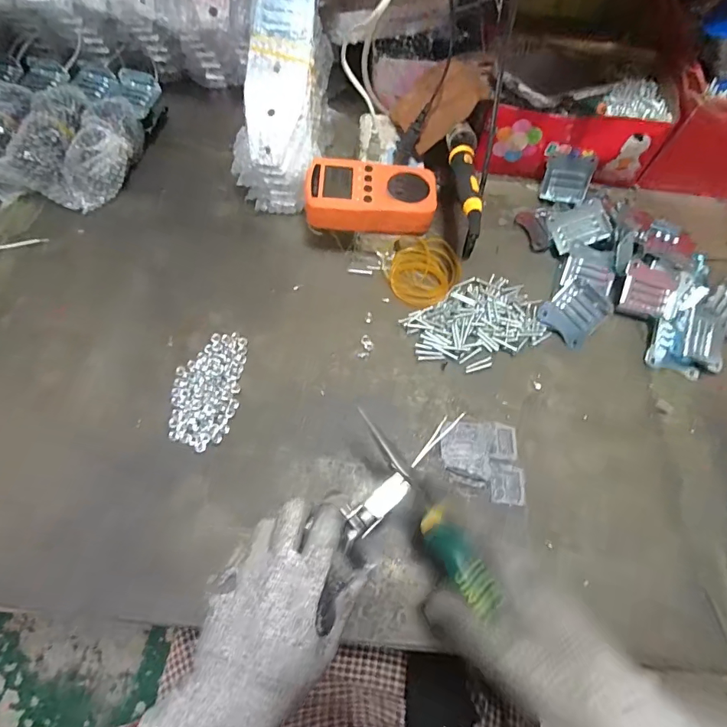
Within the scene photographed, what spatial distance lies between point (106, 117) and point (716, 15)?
0.64m

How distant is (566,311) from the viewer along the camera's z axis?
429 millimetres

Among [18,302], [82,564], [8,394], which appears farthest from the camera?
[18,302]

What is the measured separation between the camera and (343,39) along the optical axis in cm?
45.5

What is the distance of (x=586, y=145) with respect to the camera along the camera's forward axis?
488 mm

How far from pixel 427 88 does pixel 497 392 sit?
34.8 cm

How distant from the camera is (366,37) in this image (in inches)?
18.03

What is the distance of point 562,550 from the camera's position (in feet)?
1.15

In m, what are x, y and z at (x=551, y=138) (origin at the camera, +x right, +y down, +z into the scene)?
(0.211, -0.253, 0.483)

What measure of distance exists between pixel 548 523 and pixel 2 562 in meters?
0.43

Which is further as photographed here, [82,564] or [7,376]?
[7,376]

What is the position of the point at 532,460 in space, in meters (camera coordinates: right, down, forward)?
(0.150, 0.086, 0.382)

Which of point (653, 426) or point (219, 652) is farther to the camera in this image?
point (653, 426)

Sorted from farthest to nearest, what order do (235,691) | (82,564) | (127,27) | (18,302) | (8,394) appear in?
(127,27) > (18,302) > (8,394) > (82,564) > (235,691)

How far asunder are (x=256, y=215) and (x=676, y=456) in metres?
0.48

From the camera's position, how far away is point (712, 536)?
0.36 m

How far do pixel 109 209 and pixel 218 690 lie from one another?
465 mm

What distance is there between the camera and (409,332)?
42.8 centimetres

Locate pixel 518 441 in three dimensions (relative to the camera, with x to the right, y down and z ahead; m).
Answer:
(0.141, 0.071, 0.390)

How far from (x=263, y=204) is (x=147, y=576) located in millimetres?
373

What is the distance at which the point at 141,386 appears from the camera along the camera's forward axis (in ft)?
1.27

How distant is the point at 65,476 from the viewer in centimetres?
35.3

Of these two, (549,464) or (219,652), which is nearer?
(219,652)
